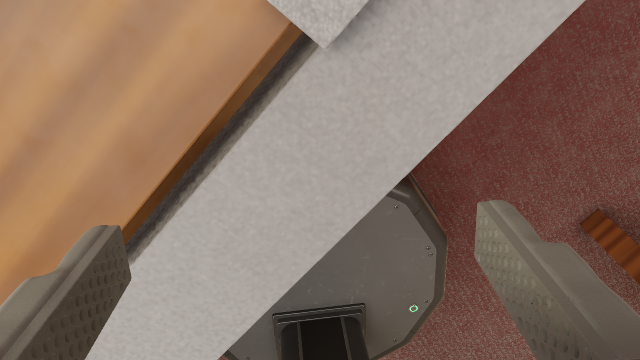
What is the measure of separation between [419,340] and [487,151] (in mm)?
600

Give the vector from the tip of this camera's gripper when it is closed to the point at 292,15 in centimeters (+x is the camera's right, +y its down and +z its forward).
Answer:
(-0.8, -10.2, 9.2)

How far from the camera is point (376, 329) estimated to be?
3.363 ft

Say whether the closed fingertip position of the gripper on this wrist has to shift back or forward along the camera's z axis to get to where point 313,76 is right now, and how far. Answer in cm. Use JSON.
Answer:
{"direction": "forward", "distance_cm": 12.7}

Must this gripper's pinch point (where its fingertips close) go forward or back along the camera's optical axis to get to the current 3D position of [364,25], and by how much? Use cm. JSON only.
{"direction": "forward", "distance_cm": 11.6}

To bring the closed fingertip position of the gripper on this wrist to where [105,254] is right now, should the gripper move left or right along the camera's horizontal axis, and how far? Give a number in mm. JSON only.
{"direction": "left", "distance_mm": 56}

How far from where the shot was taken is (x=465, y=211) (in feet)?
4.064

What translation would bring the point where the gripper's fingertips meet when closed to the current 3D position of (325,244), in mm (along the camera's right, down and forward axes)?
(10, 25, 186)

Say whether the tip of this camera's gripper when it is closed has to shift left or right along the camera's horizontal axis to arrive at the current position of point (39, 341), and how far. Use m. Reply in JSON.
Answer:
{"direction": "left", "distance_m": 0.055}

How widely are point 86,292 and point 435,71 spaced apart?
0.747ft

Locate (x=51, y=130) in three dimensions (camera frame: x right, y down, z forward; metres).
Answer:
(-0.148, -0.027, 0.281)

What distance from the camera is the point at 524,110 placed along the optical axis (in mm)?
1122

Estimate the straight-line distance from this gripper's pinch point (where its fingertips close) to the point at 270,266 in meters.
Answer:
0.196

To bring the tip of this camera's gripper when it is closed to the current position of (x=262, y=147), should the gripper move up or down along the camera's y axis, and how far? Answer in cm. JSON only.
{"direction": "up", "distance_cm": 3.9}

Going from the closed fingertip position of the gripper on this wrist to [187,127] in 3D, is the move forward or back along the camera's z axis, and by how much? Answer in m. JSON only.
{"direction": "forward", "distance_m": 0.127}

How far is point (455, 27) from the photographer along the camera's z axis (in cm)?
28.5

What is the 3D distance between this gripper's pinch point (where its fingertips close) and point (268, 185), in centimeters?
16.1

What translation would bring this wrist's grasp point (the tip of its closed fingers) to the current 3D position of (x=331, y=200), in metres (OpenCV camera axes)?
(0.014, -0.006, 0.169)

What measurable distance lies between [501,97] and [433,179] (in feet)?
0.766

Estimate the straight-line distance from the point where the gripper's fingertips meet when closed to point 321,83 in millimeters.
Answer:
149
